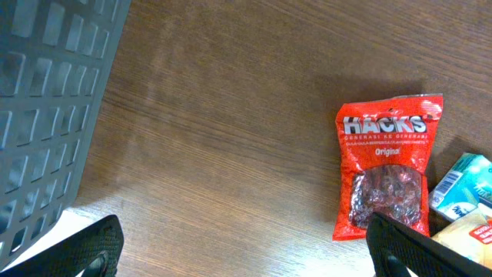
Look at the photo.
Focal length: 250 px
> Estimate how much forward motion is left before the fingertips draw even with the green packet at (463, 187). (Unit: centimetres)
15.1
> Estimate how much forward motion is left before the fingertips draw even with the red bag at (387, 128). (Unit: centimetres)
17.1
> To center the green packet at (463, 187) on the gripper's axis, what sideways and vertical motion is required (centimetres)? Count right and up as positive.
[24.0, -9.5]
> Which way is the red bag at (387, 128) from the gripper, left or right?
right
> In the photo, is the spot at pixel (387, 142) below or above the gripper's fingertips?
above
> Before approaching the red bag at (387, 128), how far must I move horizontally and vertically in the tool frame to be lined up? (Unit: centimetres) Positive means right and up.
[14.9, -3.3]
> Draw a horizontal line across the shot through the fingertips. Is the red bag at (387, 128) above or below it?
above
